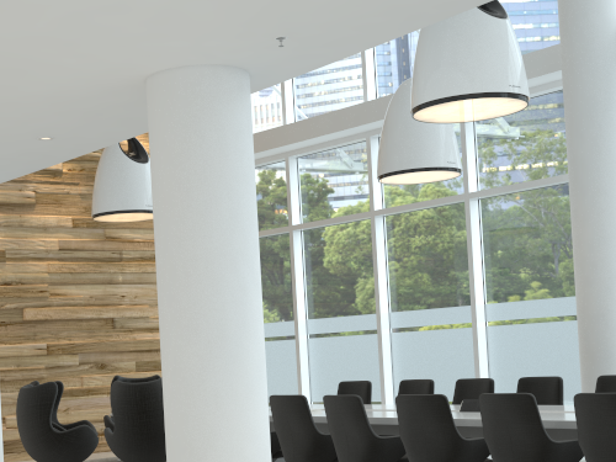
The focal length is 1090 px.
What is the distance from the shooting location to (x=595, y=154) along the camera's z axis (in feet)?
39.1

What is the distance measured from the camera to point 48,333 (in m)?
15.5

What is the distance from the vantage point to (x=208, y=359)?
6494 mm

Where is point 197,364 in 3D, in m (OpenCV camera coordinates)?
(-0.66, 0.80, 6.50)

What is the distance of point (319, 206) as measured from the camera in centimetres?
1612

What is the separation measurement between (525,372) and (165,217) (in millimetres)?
7888

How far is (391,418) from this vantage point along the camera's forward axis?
30.2ft

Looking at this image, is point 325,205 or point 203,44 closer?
point 203,44

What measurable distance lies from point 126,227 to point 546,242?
6399 millimetres

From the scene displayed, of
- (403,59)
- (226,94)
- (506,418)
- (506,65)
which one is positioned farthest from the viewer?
(403,59)

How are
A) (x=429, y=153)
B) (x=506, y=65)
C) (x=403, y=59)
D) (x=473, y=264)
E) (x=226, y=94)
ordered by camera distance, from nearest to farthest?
(x=226, y=94) < (x=506, y=65) < (x=429, y=153) < (x=473, y=264) < (x=403, y=59)

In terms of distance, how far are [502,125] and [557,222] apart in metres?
1.47

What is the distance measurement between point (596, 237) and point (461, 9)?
6331 mm

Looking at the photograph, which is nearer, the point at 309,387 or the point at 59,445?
the point at 59,445

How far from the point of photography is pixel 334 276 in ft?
52.0

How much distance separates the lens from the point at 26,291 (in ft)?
50.3

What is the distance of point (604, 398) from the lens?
7056mm

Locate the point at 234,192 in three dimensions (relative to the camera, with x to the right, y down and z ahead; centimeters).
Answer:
(-45, -23, 668)

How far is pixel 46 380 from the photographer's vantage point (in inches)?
605

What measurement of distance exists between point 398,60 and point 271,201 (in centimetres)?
301

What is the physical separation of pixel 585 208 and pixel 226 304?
6393mm

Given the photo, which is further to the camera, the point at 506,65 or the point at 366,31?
the point at 506,65

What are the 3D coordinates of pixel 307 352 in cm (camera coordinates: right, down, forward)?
(-1, 181, 1617)
